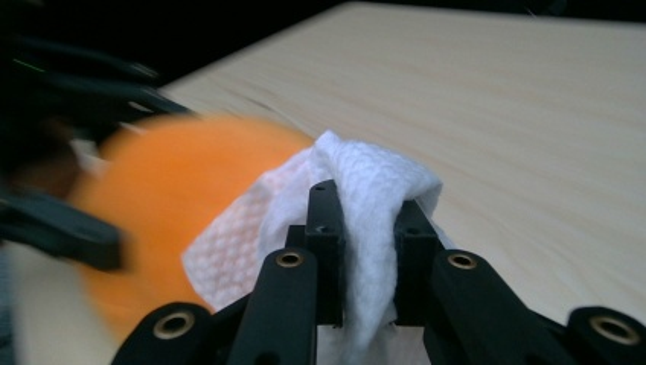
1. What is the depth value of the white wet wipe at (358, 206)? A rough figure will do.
9 centimetres
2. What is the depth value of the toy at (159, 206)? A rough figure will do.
11 centimetres
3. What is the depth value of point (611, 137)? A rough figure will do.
24 centimetres
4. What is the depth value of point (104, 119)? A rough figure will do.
17 centimetres
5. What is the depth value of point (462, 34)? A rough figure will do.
43 centimetres
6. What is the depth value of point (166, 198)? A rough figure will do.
11 centimetres
